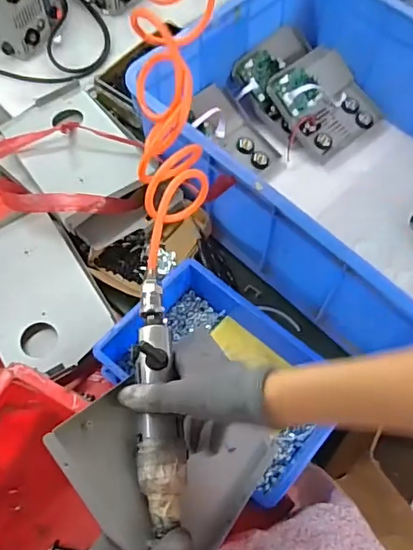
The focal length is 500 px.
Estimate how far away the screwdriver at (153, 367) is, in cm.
42.7
